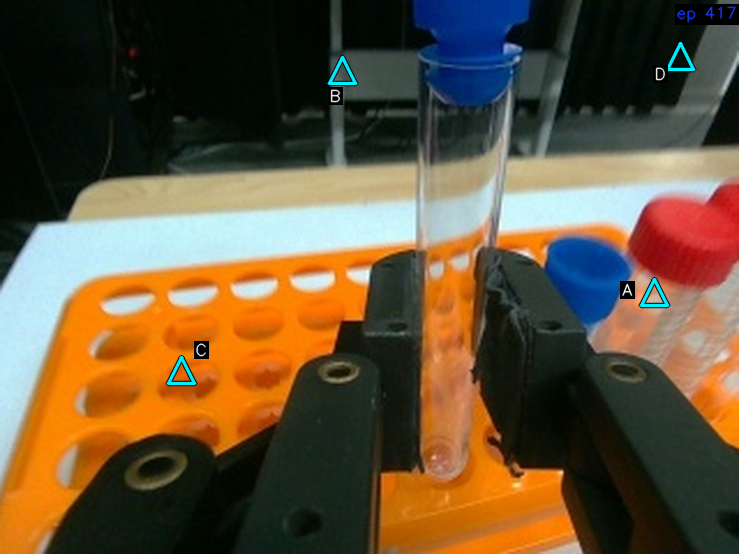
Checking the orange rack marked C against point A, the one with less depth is point A.
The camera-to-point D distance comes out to 2181 millimetres.
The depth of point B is 1586 millimetres.
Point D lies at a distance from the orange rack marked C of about 2706 millimetres.
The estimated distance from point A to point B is 1627 millimetres.
